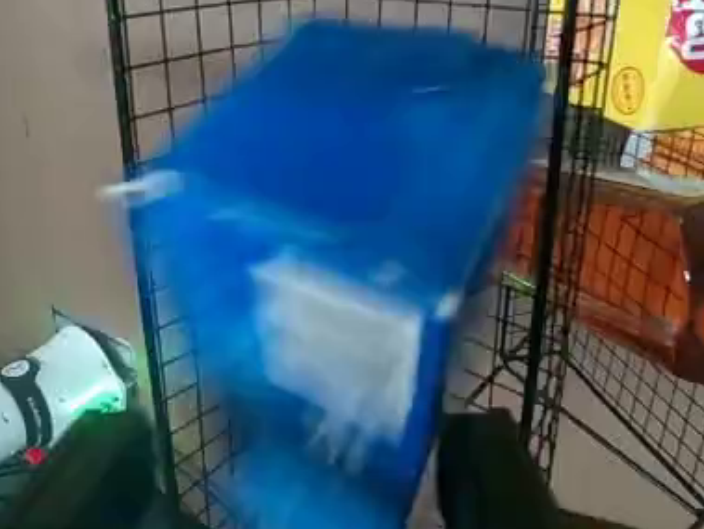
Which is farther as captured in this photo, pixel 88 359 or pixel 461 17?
pixel 88 359

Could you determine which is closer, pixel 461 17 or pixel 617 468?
pixel 461 17

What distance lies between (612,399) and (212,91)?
1.654 ft

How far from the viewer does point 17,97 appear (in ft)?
3.279

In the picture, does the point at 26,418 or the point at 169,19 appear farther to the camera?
the point at 26,418

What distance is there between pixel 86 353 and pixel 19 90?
39.5 centimetres

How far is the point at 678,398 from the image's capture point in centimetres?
59.6

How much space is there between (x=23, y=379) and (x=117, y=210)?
28.5 cm

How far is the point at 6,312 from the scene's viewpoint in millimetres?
1250

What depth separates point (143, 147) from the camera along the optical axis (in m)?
0.876

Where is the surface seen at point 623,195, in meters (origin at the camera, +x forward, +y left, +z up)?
(0.298, -0.113, 0.029)

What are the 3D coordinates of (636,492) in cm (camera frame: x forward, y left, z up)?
(65.1, -25.0, -20.0)

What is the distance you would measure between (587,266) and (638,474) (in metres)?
0.401

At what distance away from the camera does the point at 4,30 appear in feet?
3.149

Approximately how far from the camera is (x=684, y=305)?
0.262 metres

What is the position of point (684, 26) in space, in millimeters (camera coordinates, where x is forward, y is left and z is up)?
(296, -140, 100)

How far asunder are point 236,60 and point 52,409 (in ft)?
1.928

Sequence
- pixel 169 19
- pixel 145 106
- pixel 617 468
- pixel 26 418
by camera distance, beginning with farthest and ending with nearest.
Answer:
pixel 26 418 > pixel 145 106 > pixel 169 19 > pixel 617 468

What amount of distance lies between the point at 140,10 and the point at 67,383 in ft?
1.795

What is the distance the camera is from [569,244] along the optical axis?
32.7 cm

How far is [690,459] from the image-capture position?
612 mm

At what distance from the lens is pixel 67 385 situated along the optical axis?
1.038 meters

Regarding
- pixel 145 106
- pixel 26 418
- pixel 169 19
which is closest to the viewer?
pixel 169 19
